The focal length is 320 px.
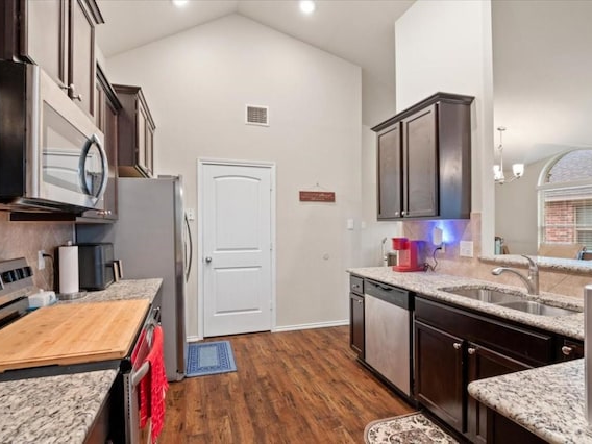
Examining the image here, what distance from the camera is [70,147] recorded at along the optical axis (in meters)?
1.19

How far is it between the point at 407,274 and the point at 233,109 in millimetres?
2777

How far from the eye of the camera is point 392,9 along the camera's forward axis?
135 inches

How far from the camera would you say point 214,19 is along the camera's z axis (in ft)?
12.9

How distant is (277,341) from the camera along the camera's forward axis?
3.80 meters

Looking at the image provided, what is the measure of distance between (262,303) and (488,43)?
3447 millimetres

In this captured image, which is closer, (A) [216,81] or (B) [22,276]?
(B) [22,276]

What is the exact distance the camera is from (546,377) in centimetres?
94

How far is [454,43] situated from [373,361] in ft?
9.26

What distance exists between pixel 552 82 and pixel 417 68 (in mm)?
1967

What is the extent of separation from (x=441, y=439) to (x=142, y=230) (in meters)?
2.66

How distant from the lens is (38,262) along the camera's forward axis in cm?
191

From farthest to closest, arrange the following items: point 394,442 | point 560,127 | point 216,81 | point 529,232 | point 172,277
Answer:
point 529,232 > point 560,127 > point 216,81 > point 172,277 > point 394,442

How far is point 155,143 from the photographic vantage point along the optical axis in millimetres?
3709

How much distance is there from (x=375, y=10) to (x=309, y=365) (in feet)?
12.3

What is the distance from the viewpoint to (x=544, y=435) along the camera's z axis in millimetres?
694

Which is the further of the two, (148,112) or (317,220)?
(317,220)

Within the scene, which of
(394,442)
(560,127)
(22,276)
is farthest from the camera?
(560,127)

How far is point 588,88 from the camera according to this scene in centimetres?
398

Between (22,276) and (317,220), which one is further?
(317,220)

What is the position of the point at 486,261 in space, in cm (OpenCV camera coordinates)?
(144, 30, 249)

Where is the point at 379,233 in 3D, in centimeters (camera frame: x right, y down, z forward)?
(155, 22, 604)

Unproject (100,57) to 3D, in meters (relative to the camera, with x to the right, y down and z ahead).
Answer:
(-2.05, -1.72, 3.34)
